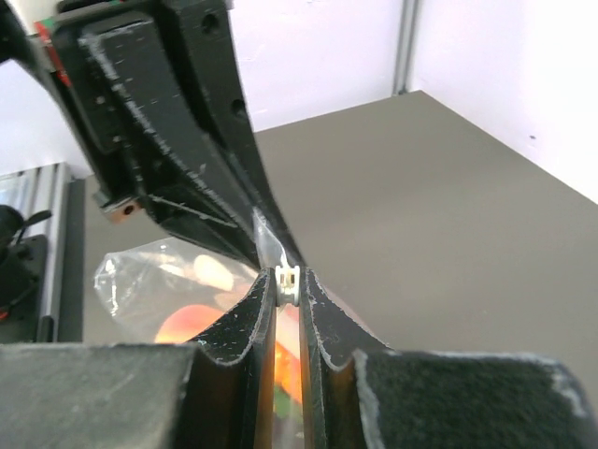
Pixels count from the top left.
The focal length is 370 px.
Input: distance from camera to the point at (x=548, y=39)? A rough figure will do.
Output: 52 cm.
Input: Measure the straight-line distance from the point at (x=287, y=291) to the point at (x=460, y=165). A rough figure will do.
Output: 56 cm.
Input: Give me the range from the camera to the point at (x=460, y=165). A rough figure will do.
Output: 61 cm.
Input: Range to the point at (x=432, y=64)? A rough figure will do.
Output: 75 cm.
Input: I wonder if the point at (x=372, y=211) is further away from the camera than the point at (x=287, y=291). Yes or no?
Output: Yes.
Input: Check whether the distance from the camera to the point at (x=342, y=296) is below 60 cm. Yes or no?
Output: Yes.
